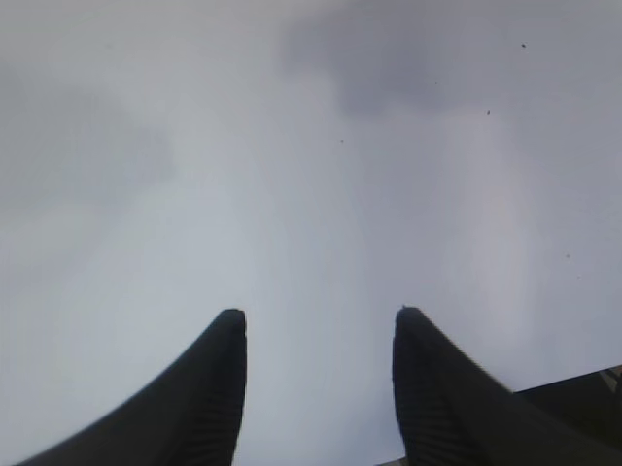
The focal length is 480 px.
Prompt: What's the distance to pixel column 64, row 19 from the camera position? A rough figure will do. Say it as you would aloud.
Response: Two hundred forty-nine millimetres.

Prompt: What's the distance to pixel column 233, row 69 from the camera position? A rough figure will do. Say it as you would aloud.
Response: Two hundred sixty millimetres.

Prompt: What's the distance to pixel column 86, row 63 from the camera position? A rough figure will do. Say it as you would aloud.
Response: Two hundred fifty-three millimetres.

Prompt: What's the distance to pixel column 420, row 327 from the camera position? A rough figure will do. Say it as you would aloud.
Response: One hundred six millimetres.

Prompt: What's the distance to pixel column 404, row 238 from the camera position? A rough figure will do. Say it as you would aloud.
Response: Two hundred eighty-two millimetres.

